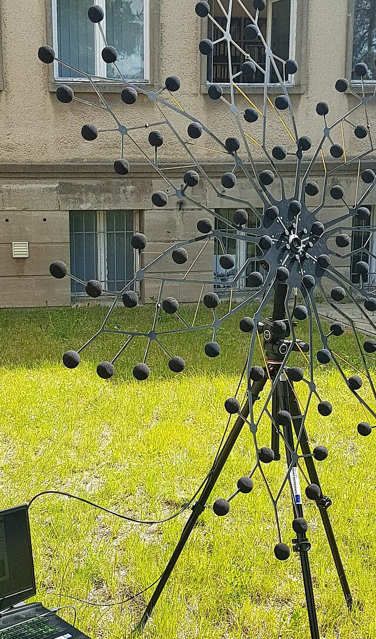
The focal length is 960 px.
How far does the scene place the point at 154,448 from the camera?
241 inches

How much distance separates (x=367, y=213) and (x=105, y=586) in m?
2.16

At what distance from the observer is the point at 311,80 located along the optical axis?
12.2 meters

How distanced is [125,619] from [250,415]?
173 cm

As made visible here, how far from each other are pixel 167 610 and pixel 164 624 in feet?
0.41

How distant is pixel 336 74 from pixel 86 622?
9.64 m

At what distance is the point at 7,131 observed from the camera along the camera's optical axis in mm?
11326

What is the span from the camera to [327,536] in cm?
390

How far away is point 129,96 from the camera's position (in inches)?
106

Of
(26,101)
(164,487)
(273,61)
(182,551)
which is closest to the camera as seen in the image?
(273,61)

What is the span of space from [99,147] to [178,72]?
53.0 inches

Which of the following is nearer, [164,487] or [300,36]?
[164,487]

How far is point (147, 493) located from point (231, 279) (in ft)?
8.24

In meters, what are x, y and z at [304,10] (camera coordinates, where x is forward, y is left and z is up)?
(12.08, -1.43, 3.77)

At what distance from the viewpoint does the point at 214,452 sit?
606 cm

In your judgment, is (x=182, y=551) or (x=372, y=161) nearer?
(x=182, y=551)

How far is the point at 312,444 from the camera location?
19.5ft

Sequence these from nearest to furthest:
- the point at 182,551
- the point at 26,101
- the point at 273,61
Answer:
the point at 273,61
the point at 182,551
the point at 26,101

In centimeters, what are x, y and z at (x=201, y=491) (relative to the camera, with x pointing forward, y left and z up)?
(363, -5, -65)

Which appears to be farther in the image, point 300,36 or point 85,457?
point 300,36

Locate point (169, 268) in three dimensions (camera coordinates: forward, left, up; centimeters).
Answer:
(1151, 22, 60)

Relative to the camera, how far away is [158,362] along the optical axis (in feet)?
27.6

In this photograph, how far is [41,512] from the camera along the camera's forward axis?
5.13 meters
